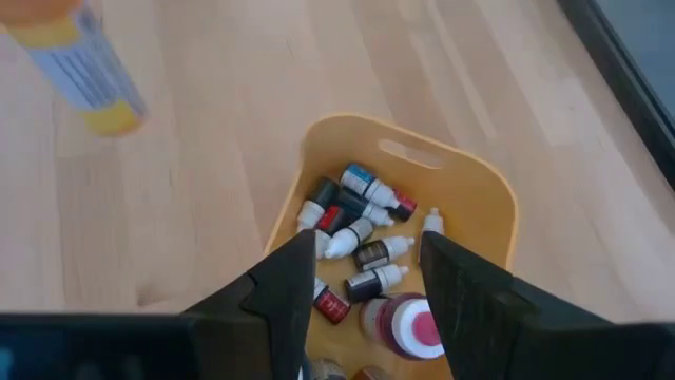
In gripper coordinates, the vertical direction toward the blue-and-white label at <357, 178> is down.
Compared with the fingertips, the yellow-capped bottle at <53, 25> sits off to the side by 5.4 inches left.
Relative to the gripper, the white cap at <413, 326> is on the right.
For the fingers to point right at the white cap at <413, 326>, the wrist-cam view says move down.
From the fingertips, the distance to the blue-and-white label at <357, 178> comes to 6.0 inches.
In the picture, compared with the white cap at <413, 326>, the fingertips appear higher.
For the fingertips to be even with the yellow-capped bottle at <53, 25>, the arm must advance 2.8 inches.
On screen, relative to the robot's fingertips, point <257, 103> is higher.
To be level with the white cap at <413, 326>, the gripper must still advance 1.6 inches.
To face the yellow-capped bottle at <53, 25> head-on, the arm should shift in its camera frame up.
